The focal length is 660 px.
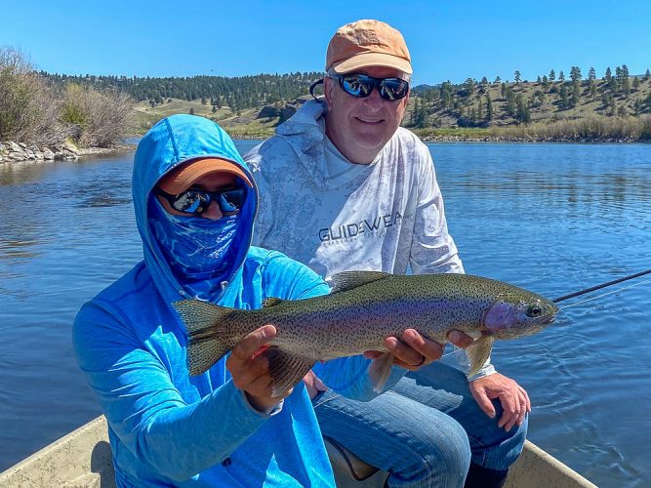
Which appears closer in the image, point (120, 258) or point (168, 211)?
point (168, 211)

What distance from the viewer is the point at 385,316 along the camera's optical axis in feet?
9.50

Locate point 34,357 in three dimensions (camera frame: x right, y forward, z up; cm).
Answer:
(-386, 877, -151)

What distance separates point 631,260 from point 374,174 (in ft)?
39.2

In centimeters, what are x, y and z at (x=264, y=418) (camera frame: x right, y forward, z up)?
(-22, 240, -63)

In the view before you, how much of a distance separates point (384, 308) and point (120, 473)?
136 cm

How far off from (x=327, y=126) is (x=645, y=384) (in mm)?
5807

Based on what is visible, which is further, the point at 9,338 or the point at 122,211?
the point at 122,211

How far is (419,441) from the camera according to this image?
3549 millimetres

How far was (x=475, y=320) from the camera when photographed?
2.99 metres

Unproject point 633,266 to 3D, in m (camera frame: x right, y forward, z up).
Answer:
(6.54, 14.01, -0.49)

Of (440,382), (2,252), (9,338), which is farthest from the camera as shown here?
(2,252)

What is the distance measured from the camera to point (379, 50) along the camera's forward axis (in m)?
4.48

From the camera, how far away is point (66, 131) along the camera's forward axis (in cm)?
6334

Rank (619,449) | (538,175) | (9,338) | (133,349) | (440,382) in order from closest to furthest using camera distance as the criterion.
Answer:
(133,349) < (440,382) < (619,449) < (9,338) < (538,175)

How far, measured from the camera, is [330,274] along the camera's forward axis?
442cm

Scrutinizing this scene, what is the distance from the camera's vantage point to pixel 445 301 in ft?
9.62

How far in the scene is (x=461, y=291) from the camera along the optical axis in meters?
2.98

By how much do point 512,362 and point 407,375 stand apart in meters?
5.31

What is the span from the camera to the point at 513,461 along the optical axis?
4.14m

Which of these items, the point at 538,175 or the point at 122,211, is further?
the point at 538,175

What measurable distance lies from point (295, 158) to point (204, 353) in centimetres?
224

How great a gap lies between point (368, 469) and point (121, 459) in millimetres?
1629
